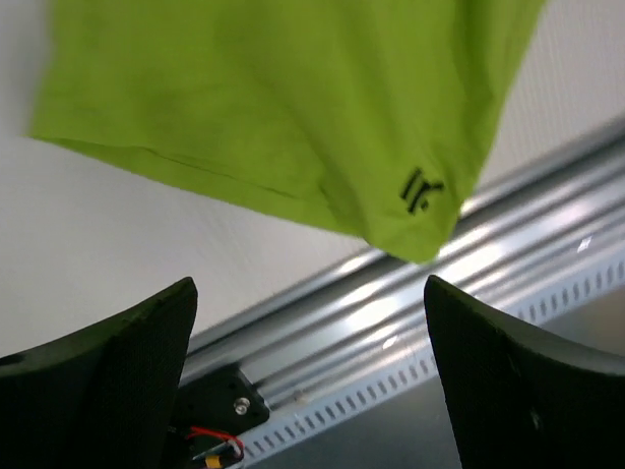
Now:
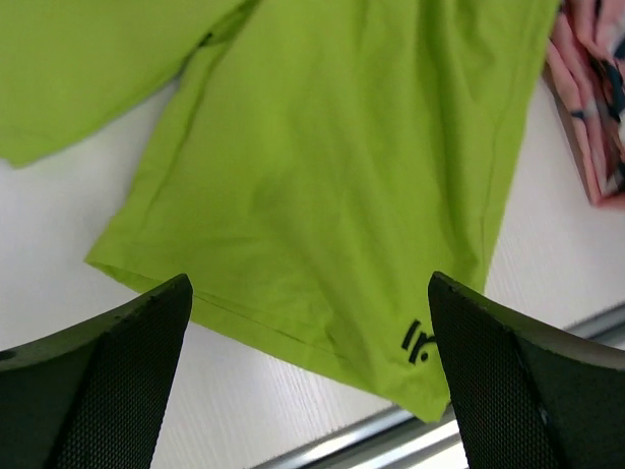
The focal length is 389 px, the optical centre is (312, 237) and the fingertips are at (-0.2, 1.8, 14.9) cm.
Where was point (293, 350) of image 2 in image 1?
[285, 206]
